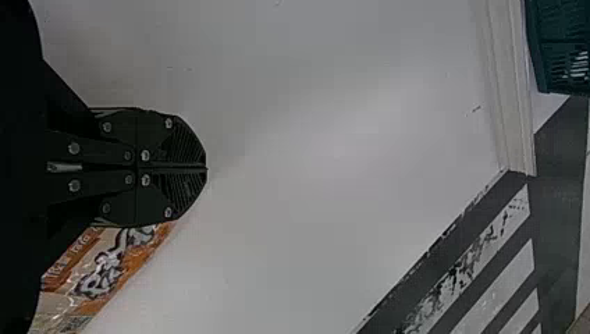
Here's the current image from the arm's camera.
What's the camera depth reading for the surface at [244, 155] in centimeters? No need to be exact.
25
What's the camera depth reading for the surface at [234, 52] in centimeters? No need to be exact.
22
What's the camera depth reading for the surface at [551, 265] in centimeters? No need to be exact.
319
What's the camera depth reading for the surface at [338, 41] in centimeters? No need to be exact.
26
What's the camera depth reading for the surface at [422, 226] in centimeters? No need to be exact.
40
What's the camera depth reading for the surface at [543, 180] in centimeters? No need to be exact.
239
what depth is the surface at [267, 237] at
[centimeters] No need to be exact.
28
